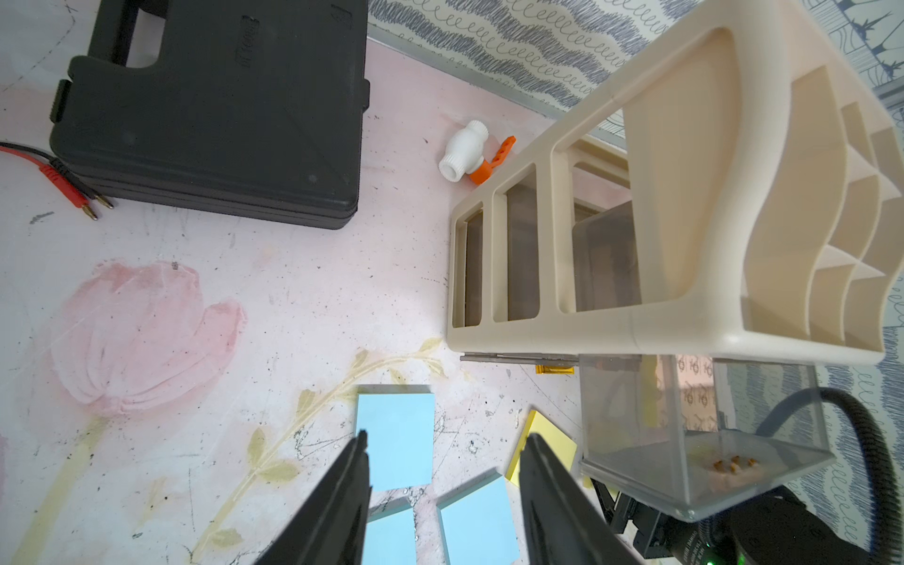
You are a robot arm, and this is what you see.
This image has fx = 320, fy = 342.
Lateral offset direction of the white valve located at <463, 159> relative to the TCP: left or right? right
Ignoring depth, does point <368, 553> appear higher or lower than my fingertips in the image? lower
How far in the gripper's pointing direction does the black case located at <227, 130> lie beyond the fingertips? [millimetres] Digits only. 188
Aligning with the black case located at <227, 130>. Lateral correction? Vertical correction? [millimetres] left 159, up 71
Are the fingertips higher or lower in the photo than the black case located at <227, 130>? lower
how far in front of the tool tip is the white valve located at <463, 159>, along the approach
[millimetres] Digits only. 325
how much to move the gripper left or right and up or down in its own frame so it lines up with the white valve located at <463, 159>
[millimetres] right 20, up 33
